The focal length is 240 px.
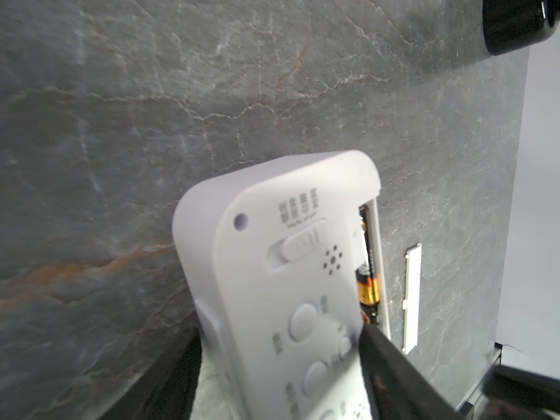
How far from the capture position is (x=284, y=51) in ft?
0.391

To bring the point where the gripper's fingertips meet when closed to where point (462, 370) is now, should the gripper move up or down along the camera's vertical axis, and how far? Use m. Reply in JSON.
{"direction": "down", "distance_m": 0.176}

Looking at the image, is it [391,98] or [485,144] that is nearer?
[391,98]

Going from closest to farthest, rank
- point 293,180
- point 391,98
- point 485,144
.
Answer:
point 293,180
point 391,98
point 485,144

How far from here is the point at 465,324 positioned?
351mm

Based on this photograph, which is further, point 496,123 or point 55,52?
point 496,123

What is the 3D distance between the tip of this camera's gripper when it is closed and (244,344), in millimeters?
39

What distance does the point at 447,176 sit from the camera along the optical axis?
0.858 feet

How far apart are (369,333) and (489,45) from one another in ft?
1.285

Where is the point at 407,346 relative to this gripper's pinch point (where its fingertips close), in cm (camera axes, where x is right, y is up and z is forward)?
(12.4, -7.3, 13.5)

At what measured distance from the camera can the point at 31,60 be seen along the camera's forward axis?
0.067 metres

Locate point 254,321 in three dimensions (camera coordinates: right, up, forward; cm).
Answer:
(-0.7, -2.8, 6.3)

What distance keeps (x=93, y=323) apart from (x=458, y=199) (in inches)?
13.71

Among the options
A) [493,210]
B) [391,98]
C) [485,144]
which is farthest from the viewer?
[493,210]

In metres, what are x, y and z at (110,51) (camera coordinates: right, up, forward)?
(-0.057, 0.050, 0.077)

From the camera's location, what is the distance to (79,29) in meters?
0.072

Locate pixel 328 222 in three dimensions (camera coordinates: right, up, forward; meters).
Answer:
(0.015, -0.004, 0.075)

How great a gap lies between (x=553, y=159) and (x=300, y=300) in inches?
24.70

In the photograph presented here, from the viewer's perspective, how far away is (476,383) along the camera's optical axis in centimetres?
41.9

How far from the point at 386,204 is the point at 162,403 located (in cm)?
18.0

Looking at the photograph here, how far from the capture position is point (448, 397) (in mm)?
332

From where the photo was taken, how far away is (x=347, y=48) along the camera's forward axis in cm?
14.7

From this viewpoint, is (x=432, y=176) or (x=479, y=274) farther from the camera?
(x=479, y=274)

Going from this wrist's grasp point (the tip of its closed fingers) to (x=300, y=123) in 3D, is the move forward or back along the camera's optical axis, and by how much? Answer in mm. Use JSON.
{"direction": "forward", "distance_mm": 34}

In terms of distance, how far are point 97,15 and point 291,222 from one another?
0.292 ft

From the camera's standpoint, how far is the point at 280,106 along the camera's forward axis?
12.1 centimetres

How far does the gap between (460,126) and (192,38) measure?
0.980 ft
